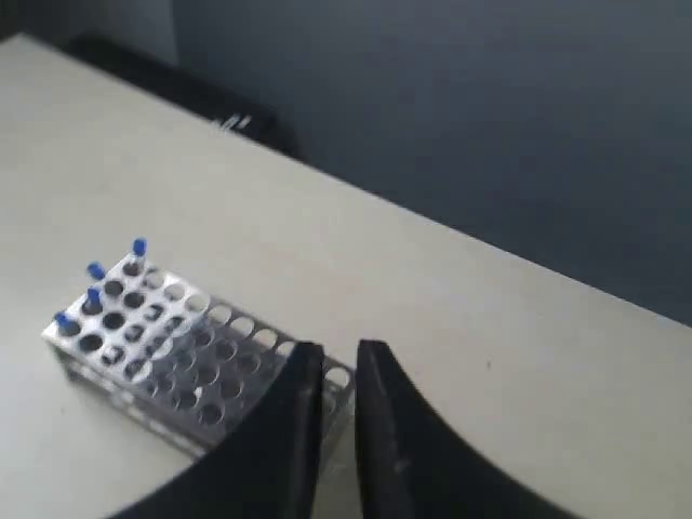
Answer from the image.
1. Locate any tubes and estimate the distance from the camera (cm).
(95, 295), 50 cm
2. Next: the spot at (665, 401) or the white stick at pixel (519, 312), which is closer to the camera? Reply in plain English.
I can't answer that: there isn't a white stick in the photo.
